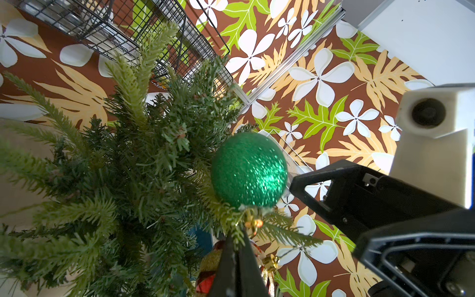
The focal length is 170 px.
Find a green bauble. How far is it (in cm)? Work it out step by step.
Pixel: (249, 164)
Edges: (211, 170), (286, 168)
Size in pixels = √((286 - 211)² + (170 - 168)²) = 75 px
Real size ≈ 4.9 cm
Depth = focal length × real size / size in pixels = 170 × 4.9 / 75 = 11.1 cm
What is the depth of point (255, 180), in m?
0.100
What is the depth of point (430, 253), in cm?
10.6
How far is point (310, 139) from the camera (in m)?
0.748
